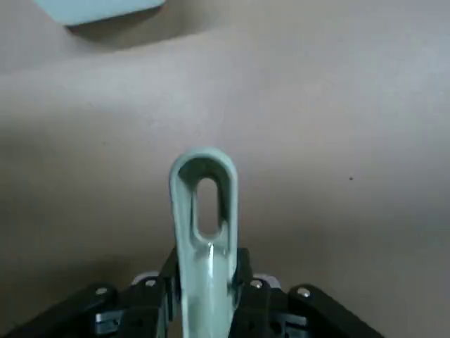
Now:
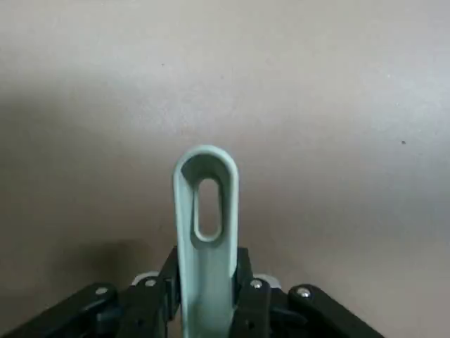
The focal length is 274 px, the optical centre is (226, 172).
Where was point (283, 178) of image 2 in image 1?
[253, 217]
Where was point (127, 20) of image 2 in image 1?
[116, 88]
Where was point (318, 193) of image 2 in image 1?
[281, 227]
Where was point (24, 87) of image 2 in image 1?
[41, 154]
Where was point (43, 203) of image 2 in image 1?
[69, 248]
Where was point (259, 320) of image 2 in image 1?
on the gripper
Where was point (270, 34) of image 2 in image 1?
[237, 93]
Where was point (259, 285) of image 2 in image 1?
on the gripper
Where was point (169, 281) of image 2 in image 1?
on the gripper
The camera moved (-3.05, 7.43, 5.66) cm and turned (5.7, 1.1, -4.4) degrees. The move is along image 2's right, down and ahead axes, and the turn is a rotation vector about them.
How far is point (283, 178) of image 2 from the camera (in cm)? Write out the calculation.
Same point in image 1: (253, 217)
Lens distortion: small
With the camera's turn undone = (253, 217) rotated by (-5.7, -1.1, 4.4) degrees = (244, 247)
Shift in y = 247 − 178 = 69 px
Pixels from centre = 247 − 172 = 75 px
Depth = (focal length × move down − pixels from centre × move ahead) / shift = (274 × 7.43 − 75 × 5.66) / 69 = (2035.82 − 424.5) / 69 = 1611.32 / 69 = 23.4 cm
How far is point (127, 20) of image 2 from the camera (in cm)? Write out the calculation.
Same point in image 1: (116, 88)
Lens distortion: small
With the camera's turn undone = (116, 88) rotated by (-5.7, -1.1, 4.4) degrees = (118, 108)
Shift in y = 108 − 20 = 88 px
Pixels from centre = 108 − 172 = -64 px
Depth = (focal length × move down − pixels from centre × move ahead) / shift = (274 × 7.43 − (-64) × 5.66) / 88 = (2035.82 − (-362.24)) / 88 = 2398.06 / 88 = 27.3 cm
